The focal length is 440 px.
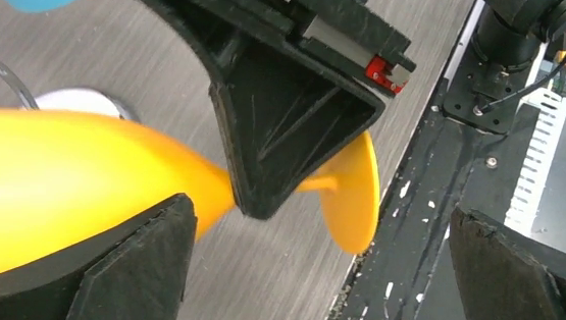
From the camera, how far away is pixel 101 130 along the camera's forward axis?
0.173 meters

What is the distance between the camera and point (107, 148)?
168 millimetres

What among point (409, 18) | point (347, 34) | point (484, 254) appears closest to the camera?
point (484, 254)

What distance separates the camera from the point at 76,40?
1.709ft

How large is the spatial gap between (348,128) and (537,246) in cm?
9.0

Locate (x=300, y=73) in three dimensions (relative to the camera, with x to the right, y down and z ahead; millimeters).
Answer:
(7, -32, 164)

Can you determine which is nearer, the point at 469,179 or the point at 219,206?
the point at 219,206

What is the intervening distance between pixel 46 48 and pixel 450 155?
1.495ft

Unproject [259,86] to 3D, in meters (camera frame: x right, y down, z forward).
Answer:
(-0.008, -0.027, 0.161)

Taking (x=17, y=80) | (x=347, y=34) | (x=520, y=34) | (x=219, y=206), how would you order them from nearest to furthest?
(x=347, y=34), (x=219, y=206), (x=520, y=34), (x=17, y=80)

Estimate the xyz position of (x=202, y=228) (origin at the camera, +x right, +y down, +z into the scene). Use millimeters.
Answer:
(-33, 29, 190)

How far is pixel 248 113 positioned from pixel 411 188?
284 millimetres

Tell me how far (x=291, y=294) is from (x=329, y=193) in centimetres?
20.1

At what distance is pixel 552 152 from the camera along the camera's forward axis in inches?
15.94

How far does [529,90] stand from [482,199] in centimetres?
10.9

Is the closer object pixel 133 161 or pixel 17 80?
pixel 133 161

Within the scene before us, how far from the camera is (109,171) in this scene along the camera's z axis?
16.4cm

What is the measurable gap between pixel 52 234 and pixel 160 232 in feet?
0.179

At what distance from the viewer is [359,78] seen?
158 millimetres

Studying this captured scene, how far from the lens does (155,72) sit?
493 mm

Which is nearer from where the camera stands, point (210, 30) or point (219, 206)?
point (210, 30)

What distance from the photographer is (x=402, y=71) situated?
15.5 centimetres

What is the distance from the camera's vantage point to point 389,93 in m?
0.167
